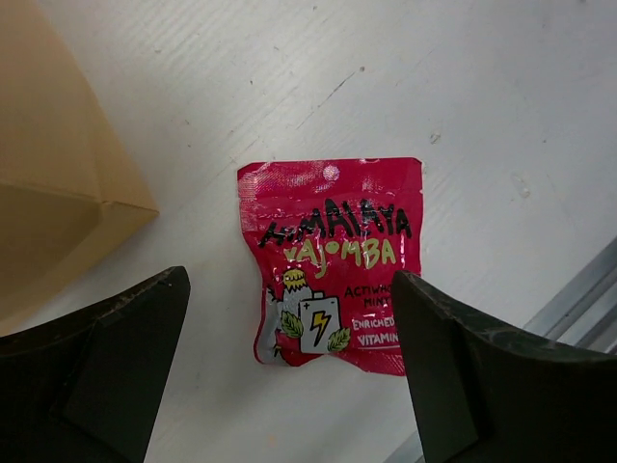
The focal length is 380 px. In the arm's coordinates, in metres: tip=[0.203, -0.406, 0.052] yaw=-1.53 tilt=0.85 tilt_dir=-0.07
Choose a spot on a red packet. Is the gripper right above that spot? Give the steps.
Red packet: at (331, 227)
Going straight down, the gripper lands at: (283, 270)
Error right in the picture ~ 0.023 m
Error up in the picture ~ 0.020 m
Picture right, in the arm's axes = (cos(yaw), sin(yaw)) = (cos(-1.53), sin(-1.53)) = (0.041, -0.999)
Picture up, in the arm's axes = (-sin(yaw), cos(yaw)) = (0.999, 0.041)
Move = error right * picture right + error up * picture up = 0.023 * (0.041, -0.999) + 0.020 * (0.999, 0.041) = (0.021, -0.022) m
Goal = tip + move = (0.203, -0.406) + (0.021, -0.022) = (0.224, -0.428) m
Distance to move = sqrt(0.021**2 + (-0.022)**2) = 0.030 m
Lined up (within 0.02 m)? 0.030 >= 0.02, so no
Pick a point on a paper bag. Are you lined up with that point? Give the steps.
Paper bag: at (75, 198)
Going straight down, the gripper lands at: (283, 270)
Error right in the picture ~ -0.062 m
Error up in the picture ~ 0.029 m
Picture right, in the arm's axes = (cos(yaw), sin(yaw)) = (cos(-1.53), sin(-1.53)) = (0.041, -0.999)
Picture up, in the arm's axes = (-sin(yaw), cos(yaw)) = (0.999, 0.041)
Move = error right * picture right + error up * picture up = -0.062 * (0.041, -0.999) + 0.029 * (0.999, 0.041) = (0.026, 0.063) m
Goal = tip + move = (0.203, -0.406) + (0.026, 0.063) = (0.229, -0.343) m
Distance to move = sqrt(0.026**2 + 0.063**2) = 0.068 m
Lined up (within 0.02 m)? 0.068 >= 0.02, so no
